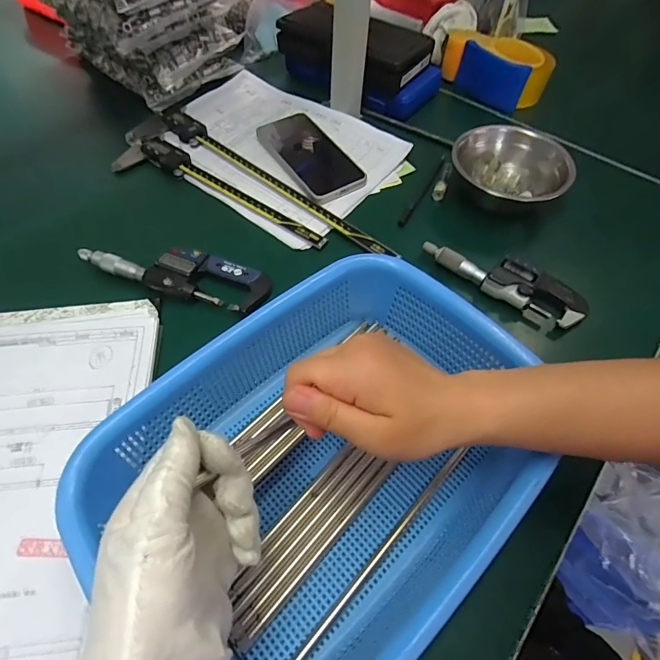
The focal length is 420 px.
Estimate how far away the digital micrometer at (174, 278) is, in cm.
40.3
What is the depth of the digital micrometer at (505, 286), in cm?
42.1
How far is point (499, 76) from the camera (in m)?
0.569
